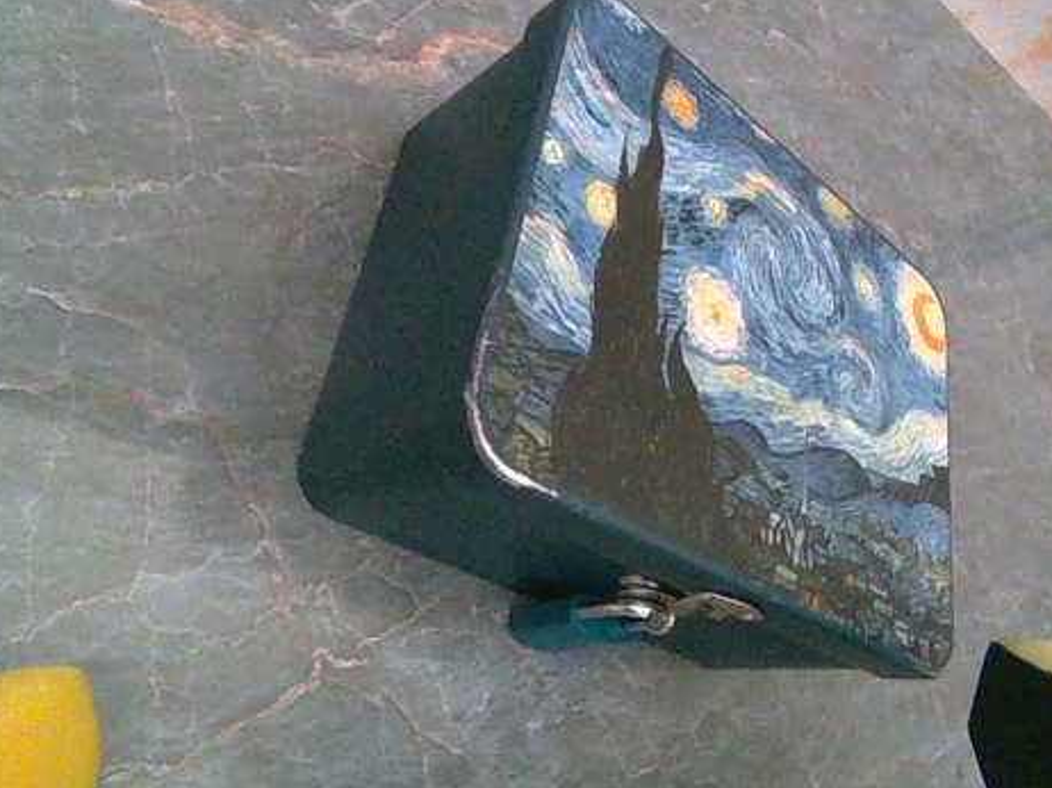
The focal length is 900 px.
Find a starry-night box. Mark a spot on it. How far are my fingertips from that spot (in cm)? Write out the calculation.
Where the fingertips would meet: pixel (530, 688), depth ≈ 9.4 cm
Starry-night box: pixel (629, 354), depth ≈ 19.0 cm
Forward = object depth - fingertip depth = 19.0 - 9.4 = 9.6 cm
Right of the fingertips ≈ 2.2 cm
Down from the fingertips ≈ -3.5 cm
Distance = √(forward² + right² + down²) = √(9.6² + 2.2² + (-3.5)²) = 10.5 cm
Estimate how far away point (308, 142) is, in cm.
24.2
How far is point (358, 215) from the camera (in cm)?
24.7
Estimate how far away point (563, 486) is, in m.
0.169
